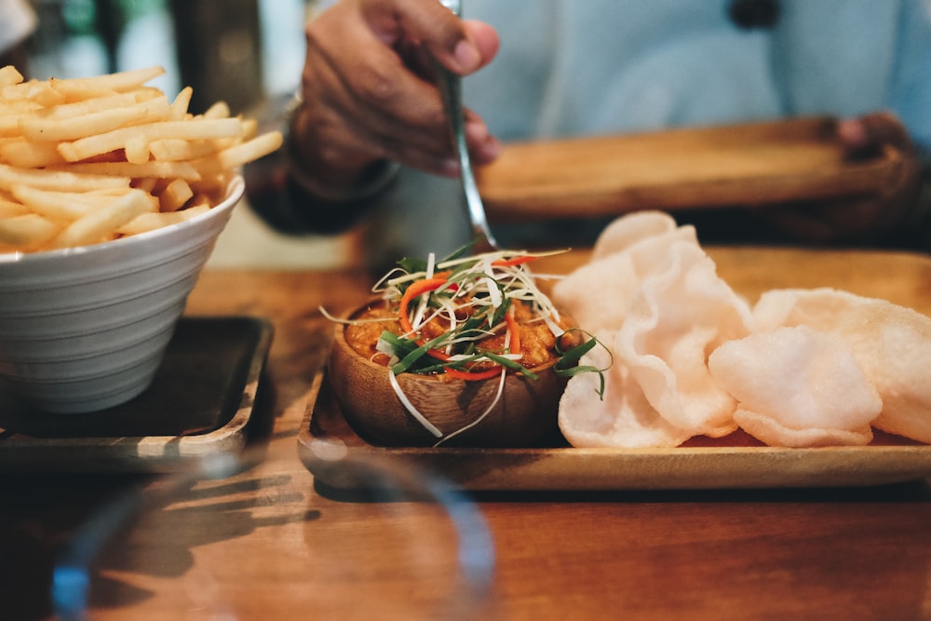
Of the two, the shredded vegetable garnish seen at [471, 321] and the wooden tray seen at [678, 169], the one nearest the camera is the shredded vegetable garnish.
The wooden bowl seen at [440, 404] sits 32.5 centimeters from the camera.
The depth at the spring onion strip seen at [483, 413] is 32.7 centimeters.
The depth at the spot at [318, 526] is 31.9 centimeters.
The depth of the spot at [4, 131] is 32.2 centimeters.
